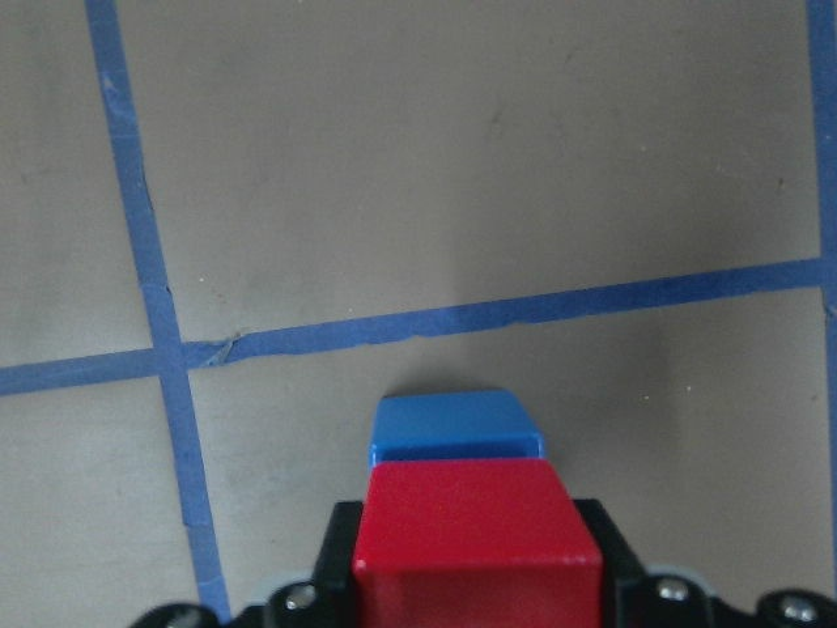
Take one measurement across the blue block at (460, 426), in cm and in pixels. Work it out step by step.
True size ≈ 4.8 cm
Edge pixels: (371, 434), (532, 421)
Apparent size = √((532 − 371)² + (434 − 421)²) = 162 px
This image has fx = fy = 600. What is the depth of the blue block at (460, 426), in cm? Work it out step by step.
Depth = focal length × true size ÷ apparent size = 600 × 4.8 ÷ 162 = 17.8 cm
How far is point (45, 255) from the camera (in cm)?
20.9
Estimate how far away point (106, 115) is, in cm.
20.3
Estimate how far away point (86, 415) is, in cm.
21.6
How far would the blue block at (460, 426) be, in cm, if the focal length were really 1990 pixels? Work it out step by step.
Depth = focal length × true size ÷ apparent size = 1990 × 4.8 ÷ 162 = 59.0 cm
